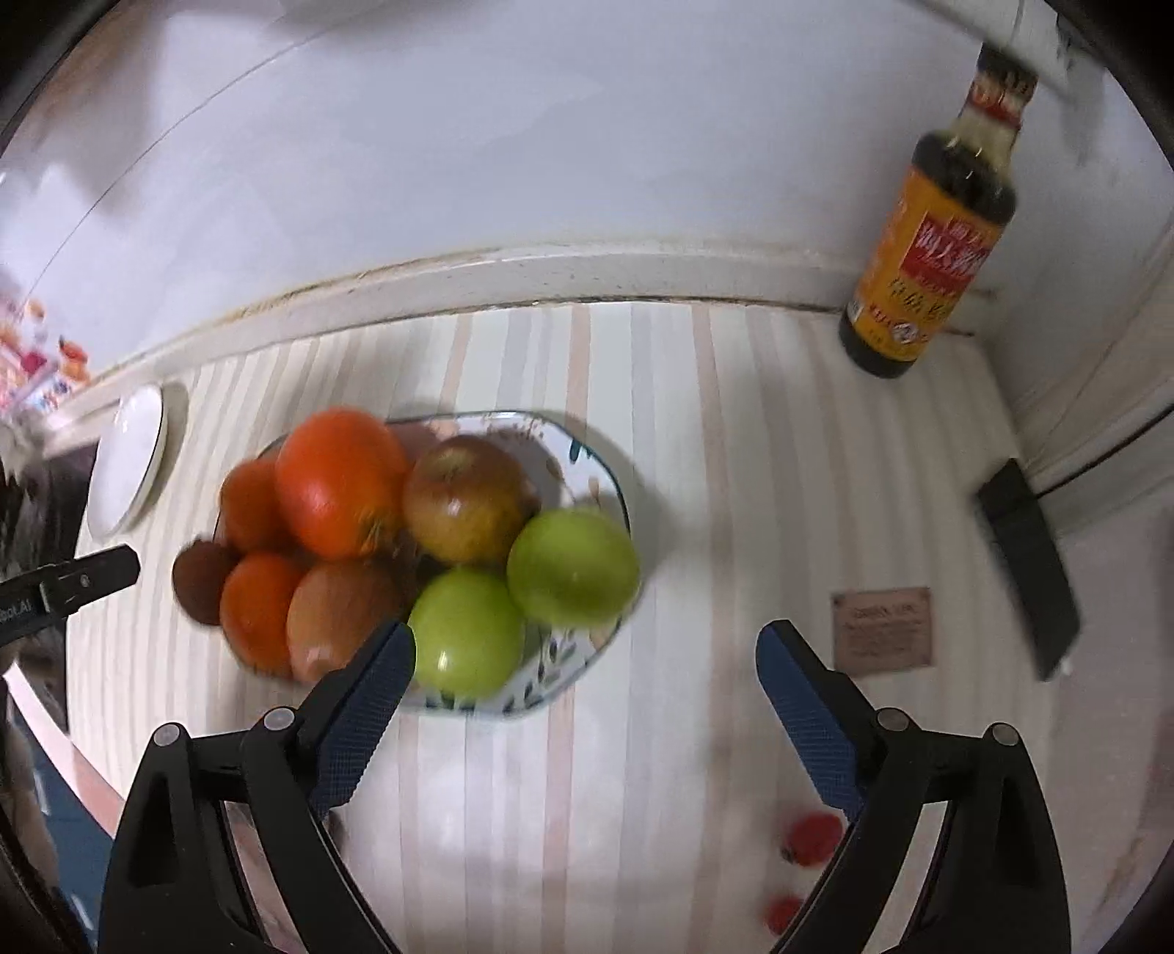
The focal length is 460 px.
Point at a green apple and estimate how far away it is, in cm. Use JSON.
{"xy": [572, 571], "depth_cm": 17.4}
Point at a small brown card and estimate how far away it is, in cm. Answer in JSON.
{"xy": [882, 627], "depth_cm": 21.1}
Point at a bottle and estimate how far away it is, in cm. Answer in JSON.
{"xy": [894, 286], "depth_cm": 19.8}
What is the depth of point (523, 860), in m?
0.186
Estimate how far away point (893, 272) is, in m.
0.193
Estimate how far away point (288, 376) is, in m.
0.309
